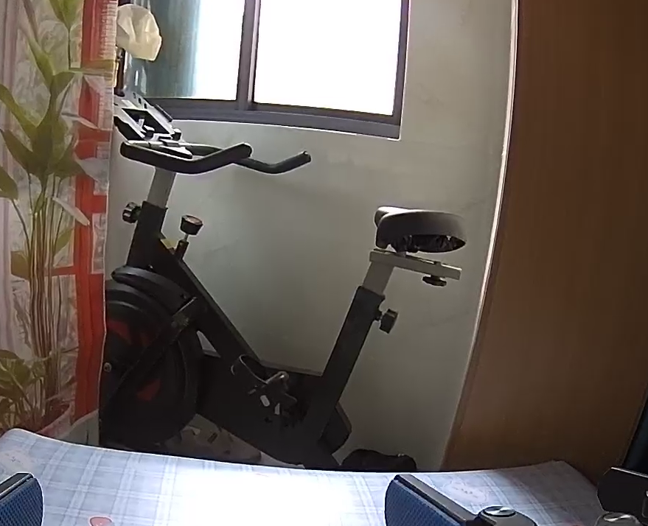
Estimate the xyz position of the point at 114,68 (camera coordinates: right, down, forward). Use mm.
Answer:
(-430, -436, 1088)

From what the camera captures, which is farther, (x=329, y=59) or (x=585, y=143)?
(x=329, y=59)

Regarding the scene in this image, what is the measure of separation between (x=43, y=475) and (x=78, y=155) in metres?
0.684

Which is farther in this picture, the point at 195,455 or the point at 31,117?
the point at 195,455

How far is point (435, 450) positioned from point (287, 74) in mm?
1250

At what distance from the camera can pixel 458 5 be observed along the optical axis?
58.81 inches

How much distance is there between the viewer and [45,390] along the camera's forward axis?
3.476ft

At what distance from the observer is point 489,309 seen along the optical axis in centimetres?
83.4

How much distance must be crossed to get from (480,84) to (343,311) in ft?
2.596

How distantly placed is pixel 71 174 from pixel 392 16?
1133mm

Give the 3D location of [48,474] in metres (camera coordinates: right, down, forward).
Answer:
(-0.341, 0.260, 0.592)

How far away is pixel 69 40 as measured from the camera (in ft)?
3.107

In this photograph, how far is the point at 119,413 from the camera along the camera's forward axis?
1410 mm

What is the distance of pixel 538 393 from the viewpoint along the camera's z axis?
2.723 feet

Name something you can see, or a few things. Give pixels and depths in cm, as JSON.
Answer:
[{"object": "wooden panel", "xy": [591, 182], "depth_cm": 77.0}]

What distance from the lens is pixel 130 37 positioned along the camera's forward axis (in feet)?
4.803

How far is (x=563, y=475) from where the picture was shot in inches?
30.63

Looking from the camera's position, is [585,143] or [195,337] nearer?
[585,143]
